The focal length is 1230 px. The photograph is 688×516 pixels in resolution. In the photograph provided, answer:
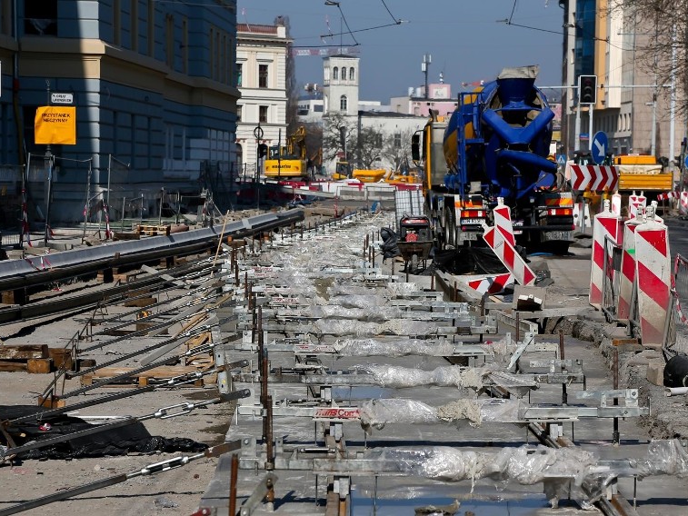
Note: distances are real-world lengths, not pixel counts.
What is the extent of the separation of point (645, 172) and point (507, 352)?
41.2 m

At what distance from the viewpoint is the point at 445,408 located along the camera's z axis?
8.10 m

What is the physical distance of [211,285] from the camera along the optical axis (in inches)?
694

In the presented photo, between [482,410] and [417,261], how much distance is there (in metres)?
15.3

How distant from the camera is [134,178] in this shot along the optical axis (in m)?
38.6

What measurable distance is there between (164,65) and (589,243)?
18352 mm

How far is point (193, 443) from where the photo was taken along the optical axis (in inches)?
337

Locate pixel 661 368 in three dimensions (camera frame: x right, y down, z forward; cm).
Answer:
(271, 94, 1051)

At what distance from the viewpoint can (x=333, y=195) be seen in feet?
237

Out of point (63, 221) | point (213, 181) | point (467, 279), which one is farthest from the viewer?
point (213, 181)

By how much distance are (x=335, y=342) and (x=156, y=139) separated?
31894 millimetres

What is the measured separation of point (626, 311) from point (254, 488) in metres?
7.37

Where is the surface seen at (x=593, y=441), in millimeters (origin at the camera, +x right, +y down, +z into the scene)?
(1769, 1302, 8693)

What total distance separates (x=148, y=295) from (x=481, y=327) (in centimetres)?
683

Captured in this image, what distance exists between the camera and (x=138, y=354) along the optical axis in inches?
470

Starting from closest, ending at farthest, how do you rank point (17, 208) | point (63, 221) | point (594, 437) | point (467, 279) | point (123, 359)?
1. point (594, 437)
2. point (123, 359)
3. point (467, 279)
4. point (17, 208)
5. point (63, 221)

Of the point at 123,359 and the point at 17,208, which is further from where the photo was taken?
the point at 17,208

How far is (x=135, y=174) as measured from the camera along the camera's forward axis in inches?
1531

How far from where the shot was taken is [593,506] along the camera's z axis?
695 centimetres

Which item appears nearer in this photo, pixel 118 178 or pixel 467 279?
pixel 467 279

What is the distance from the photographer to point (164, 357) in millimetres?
12651

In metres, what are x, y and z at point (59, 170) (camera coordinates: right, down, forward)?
(-7.79, -2.40, 33.73)

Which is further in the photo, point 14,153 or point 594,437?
point 14,153
